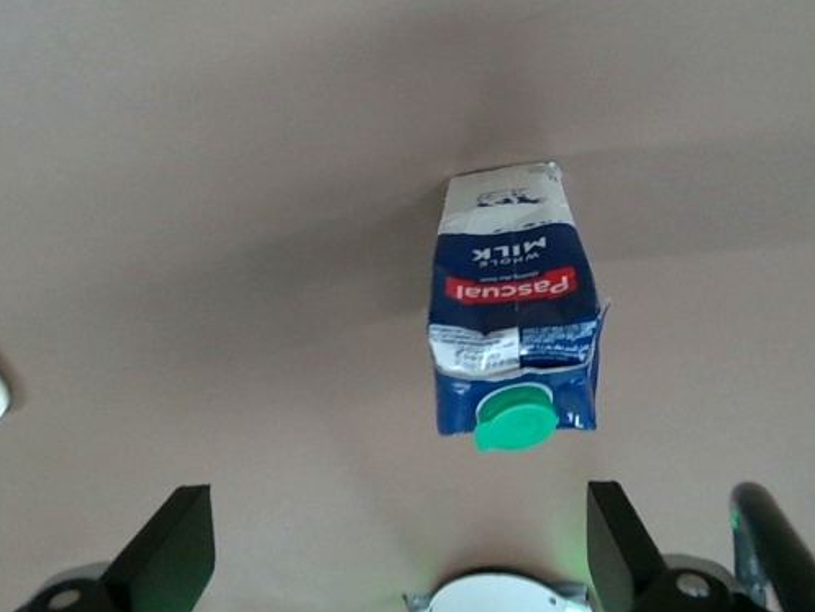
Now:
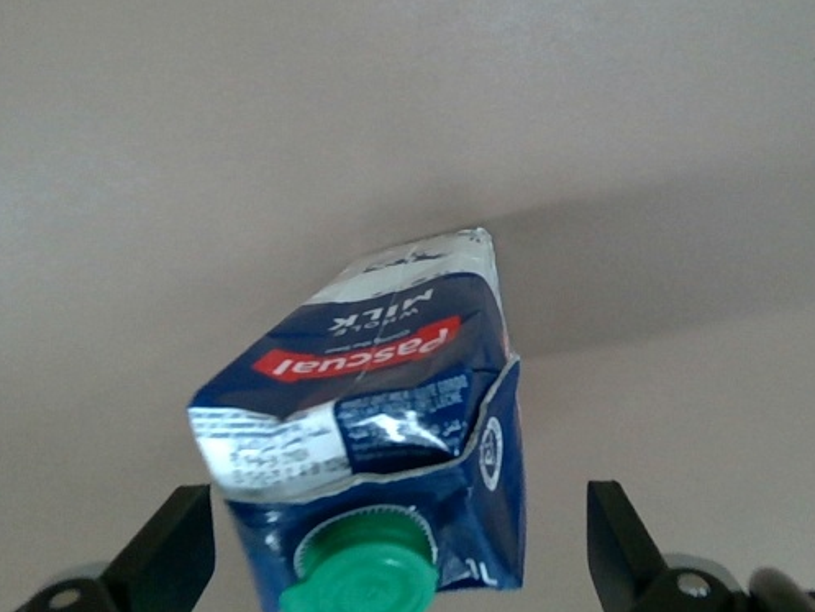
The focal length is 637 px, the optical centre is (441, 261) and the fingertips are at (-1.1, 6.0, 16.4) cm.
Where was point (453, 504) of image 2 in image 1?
[571, 385]
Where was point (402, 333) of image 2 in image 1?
[533, 274]
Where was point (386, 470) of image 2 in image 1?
[541, 366]
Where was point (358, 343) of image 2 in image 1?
[501, 276]
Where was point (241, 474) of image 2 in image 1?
[459, 363]
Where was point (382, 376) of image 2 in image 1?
[537, 311]
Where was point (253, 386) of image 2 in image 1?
[454, 308]
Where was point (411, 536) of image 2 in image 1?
[546, 400]
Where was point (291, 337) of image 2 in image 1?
[450, 265]
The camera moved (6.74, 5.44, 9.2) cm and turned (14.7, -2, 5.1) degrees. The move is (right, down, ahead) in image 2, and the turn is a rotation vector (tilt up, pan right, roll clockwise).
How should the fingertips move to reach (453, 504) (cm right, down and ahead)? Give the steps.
In image 1: (571, 385)
Lens distortion: small
Corrected for the turn = (571, 385) rotated by (-14.7, 2, -5.1) degrees = (626, 555)
Disparity in x = 626 - 453 = 173 px
Pixels from centre = 626 - 441 = 185 px
Depth = (focal length · move right - pixels from centre · move ahead) / disparity = (637 · 6.74 - 185 · 9.2) / 173 = (4293.38 - 1702) / 173 = 2591.38 / 173 = 15.0 cm
Right of the camera = (x - centre x) · depth / focal length = (453 - 441) · 15.0 / 637 = 0.3 cm
Down from the camera = (y - centre y) · depth / focal length = (504 - 261) · 15.0 / 637 = 5.7 cm
From the fingertips = (right, down, depth) - fingertips = (0.3, 5.7, 15.0) - (-1.1, 6.0, 16.4) = (1.4, -0.3, -1.4) cm
Between the fingers? yes
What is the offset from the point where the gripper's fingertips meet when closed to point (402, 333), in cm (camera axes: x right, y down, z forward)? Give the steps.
In image 1: (533, 274)
Lens distortion: small
Corrected for the turn = (533, 274) rotated by (-14.7, 2, -5.1) degrees = (568, 433)
Disparity in x = 568 - 402 = 166 px
Pixels from centre = 568 - 441 = 127 px
Depth = (focal length · move right - pixels from centre · move ahead) / disparity = (637 · 6.74 - 127 · 9.2) / 166 = (4293.38 - 1168.4) / 166 = 3124.98 / 166 = 18.8 cm
Right of the camera = (x - centre x) · depth / focal length = (402 - 441) · 18.8 / 637 = -1.2 cm
Down from the camera = (y - centre y) · depth / focal length = (333 - 261) · 18.8 / 637 = 2.1 cm
From the fingertips = (right, down, depth) - fingertips = (-1.2, 2.1, 18.8) - (-1.1, 6.0, 16.4) = (-0.1, -3.9, 2.4) cm
Between the fingers? no
